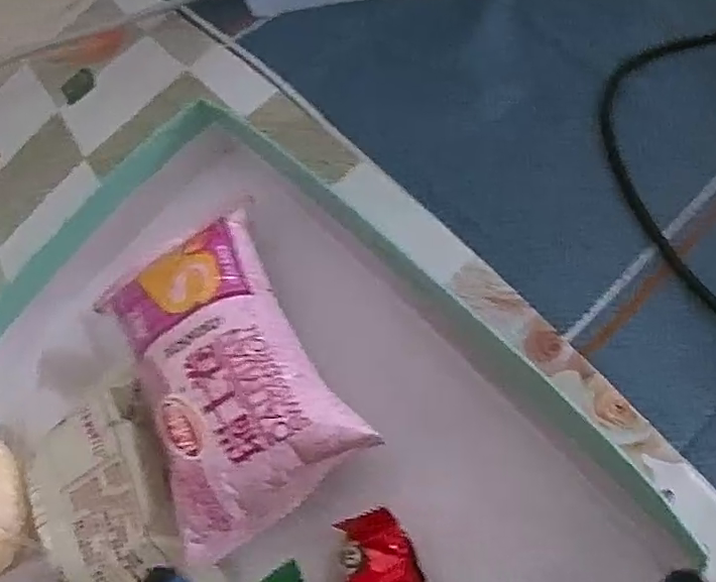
(1) Point (231, 399) further away than point (167, 80)? Reply YES or NO.
Solution: NO
(2) Which of these is closer to the viewer: point (396, 423) or point (617, 90)?
Solution: point (396, 423)
(3) How far does point (123, 536) lie from the point of view of this shot? [metres]
Solution: 0.168 m
(4) Work out which of point (360, 23) and point (523, 547) is closer to the camera.
Solution: point (523, 547)
